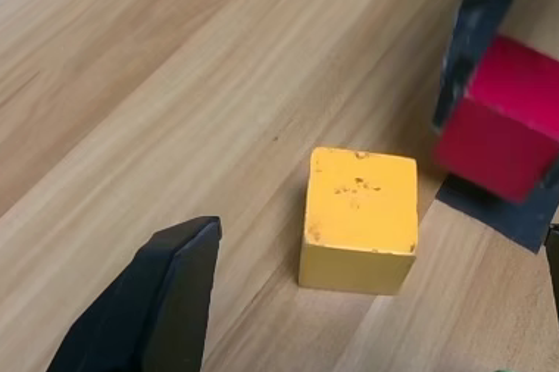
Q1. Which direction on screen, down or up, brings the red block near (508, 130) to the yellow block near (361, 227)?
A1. down

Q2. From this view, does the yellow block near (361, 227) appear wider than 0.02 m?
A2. Yes.

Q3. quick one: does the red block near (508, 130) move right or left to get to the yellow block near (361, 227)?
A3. left

